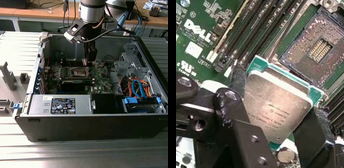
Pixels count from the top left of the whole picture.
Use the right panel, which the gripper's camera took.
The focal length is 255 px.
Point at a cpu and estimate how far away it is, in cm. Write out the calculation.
Pixel: (275, 109)
Endpoints: (246, 72), (300, 121)
Span in pixels = √((300 - 246)² + (121 - 72)²) = 73 px
Real span ≈ 4.3 cm
Depth = focal length × real span / span in pixels = 255 × 4.3 / 73 = 15.0 cm
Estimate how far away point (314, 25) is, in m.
0.220
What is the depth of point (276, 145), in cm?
16.3
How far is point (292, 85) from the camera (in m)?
0.143
